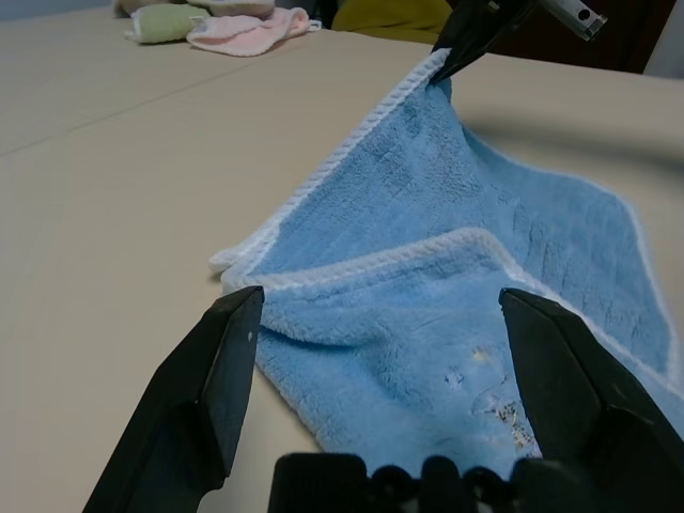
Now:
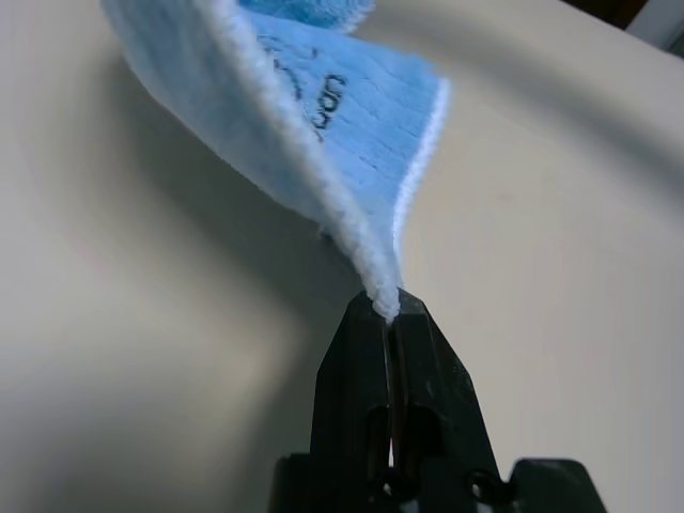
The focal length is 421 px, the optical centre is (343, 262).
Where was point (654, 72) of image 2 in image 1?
[653, 108]
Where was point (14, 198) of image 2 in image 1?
[155, 321]
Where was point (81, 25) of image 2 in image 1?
[177, 194]
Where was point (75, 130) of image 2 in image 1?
[184, 269]
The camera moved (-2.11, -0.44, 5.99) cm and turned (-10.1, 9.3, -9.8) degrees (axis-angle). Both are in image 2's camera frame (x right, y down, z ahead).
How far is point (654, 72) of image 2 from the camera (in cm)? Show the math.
In image 1: (653, 108)
Lens distortion: small
With the camera's turn undone = (653, 108) rotated by (10.1, -9.3, 9.8) degrees = (601, 89)
Shift in x = 601 - 654 = -53 px
Pixels from centre = 601 - 343 = 258 px
Depth = (focal length * move right - pixels from centre * move ahead) / shift = (421 * (-2.11) - 258 * 5.99) / (-53) = (-888.31 - 1545.42) / (-53) = -2433.73 / (-53) = 45.9 cm
